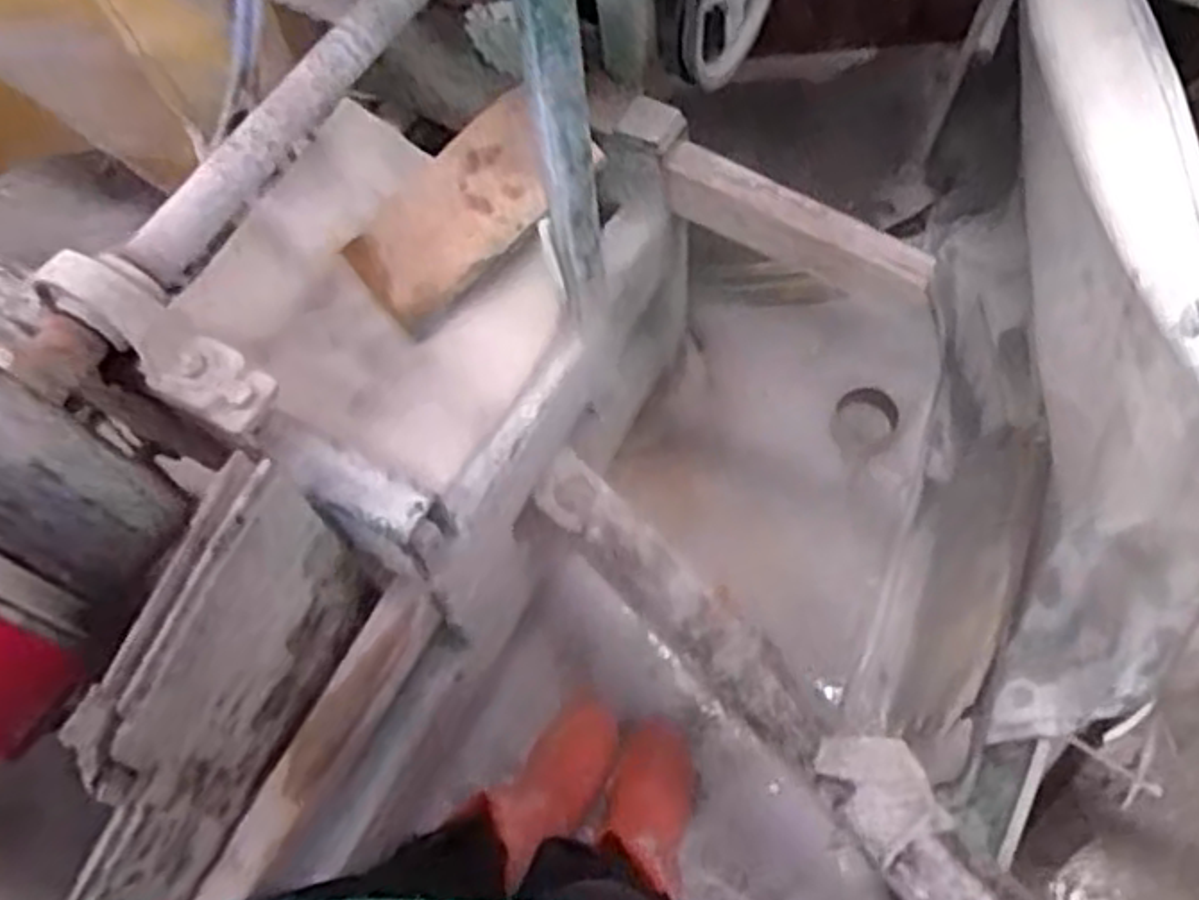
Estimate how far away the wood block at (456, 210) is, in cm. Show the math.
Endpoints: (371, 295), (537, 139)
True size ≈ 21.3 cm
Apparent size = √((537 − 371)² + (295 − 139)²) = 228 px
Focal length ≈ 1060 px
Depth = focal length × true size / apparent size = 1060 × 21.3 / 228 = 99.0 cm
